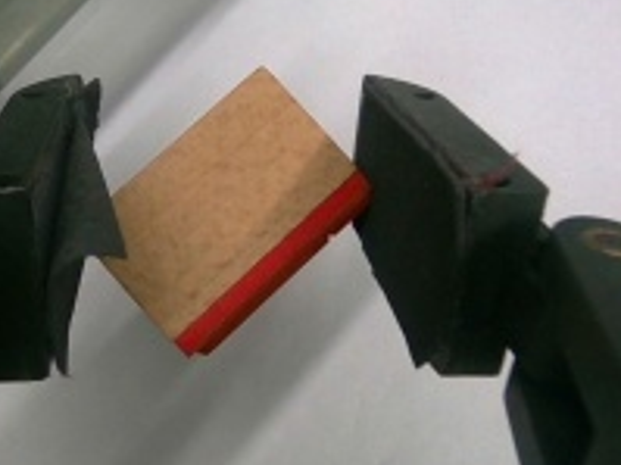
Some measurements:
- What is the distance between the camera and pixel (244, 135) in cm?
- 8.7 cm.
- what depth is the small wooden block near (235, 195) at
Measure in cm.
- 8.5 cm.
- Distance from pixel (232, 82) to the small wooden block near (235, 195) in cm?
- 5.7 cm.
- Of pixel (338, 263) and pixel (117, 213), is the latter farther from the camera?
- No.
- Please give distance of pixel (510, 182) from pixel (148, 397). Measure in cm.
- 8.2 cm.
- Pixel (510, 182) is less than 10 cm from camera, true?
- Yes.
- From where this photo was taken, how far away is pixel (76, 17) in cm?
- 13.0 cm.
